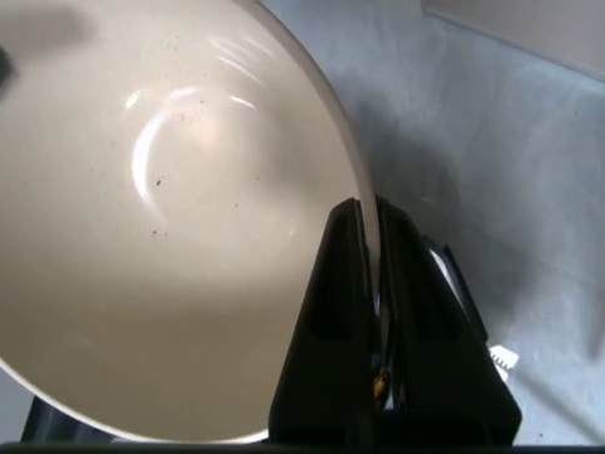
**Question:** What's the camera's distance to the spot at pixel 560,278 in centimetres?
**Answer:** 58.0 centimetres

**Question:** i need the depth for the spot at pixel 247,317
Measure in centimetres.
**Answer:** 15.6 centimetres

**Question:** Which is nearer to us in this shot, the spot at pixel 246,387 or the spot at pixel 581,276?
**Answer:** the spot at pixel 246,387

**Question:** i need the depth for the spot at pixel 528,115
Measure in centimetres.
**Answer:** 56.4 centimetres

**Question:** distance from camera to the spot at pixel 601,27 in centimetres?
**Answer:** 40.2 centimetres

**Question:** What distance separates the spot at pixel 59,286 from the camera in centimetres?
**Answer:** 16.1 centimetres

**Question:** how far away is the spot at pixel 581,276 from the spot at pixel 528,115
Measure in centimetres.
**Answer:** 24.7 centimetres

